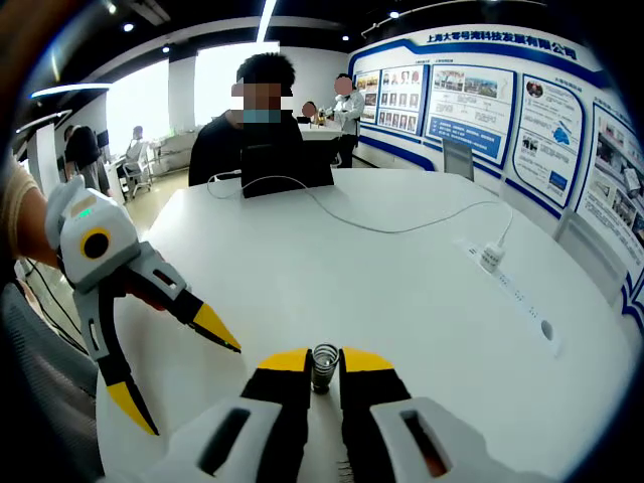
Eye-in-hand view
For the log: distance between point (483, 234) and point (301, 97)? Give it in millimetres.
Answer:
4369 millimeters.
For the log: distance between point (282, 311) and point (404, 165)? Give it in millimetres.
Answer:
3076 millimeters.
For the log: distance between point (178, 292) and point (465, 343)? Give it in millimetres.
Answer:
288 millimeters.
So how much further back is point (301, 97) than point (465, 343), then? Give it in millimetres.
Answer:
3254 millimeters.
How much distance separates the camera from point (483, 234)? Give it in millimetres.
Answer:
384 millimeters.
Camera distance of point (282, 311)? Give it in millimetres.
Answer:
216 millimeters.
Point (404, 165) — depth? Give it in millimetres.
Answer:
2756 millimeters.
